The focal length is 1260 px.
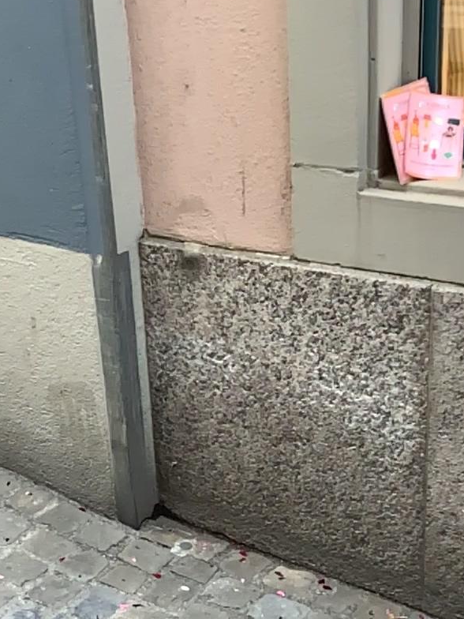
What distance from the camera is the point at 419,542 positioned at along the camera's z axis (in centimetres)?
233

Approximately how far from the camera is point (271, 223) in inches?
91.2

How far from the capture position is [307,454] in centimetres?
242

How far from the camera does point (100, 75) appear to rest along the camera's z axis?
228 cm

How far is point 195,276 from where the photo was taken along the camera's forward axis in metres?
2.44

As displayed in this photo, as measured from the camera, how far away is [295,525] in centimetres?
248

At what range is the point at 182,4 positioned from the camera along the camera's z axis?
2.25 meters

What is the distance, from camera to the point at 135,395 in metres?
2.56

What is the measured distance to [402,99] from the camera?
7.00ft
